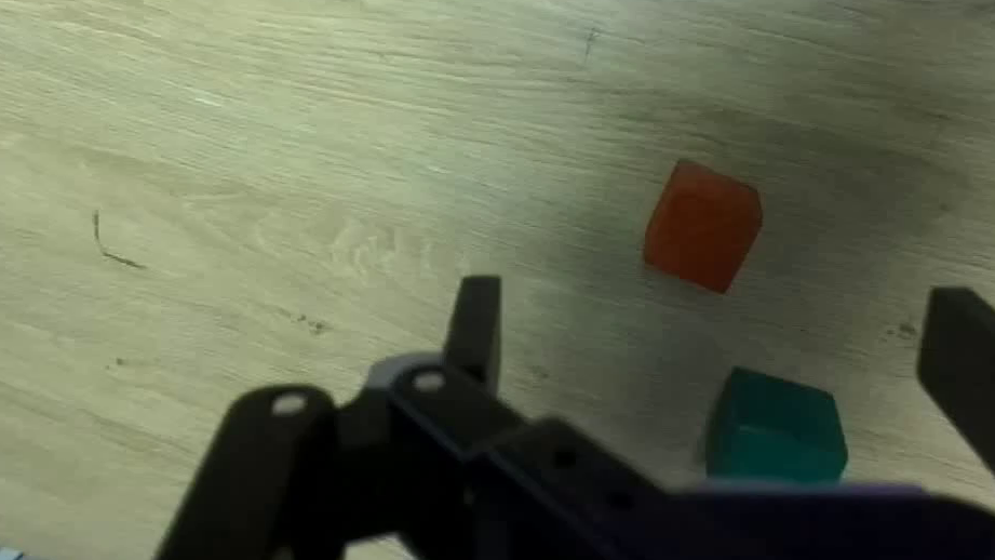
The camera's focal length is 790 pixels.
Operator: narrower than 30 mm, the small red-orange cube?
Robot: no
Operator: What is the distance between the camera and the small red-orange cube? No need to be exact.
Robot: 338 mm
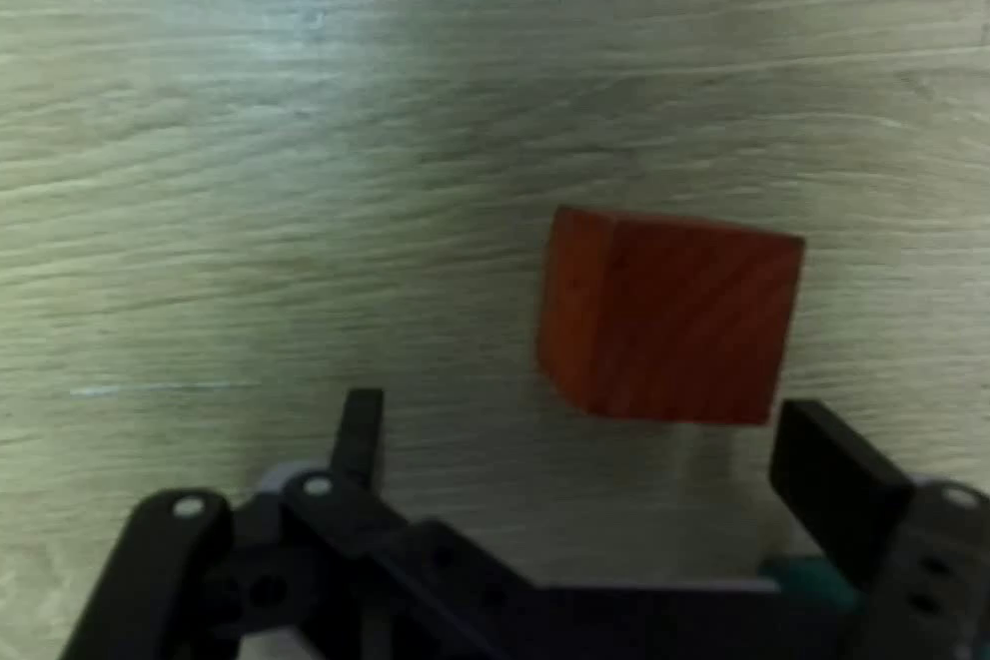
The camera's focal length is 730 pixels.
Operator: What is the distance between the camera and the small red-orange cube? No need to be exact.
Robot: 142 mm
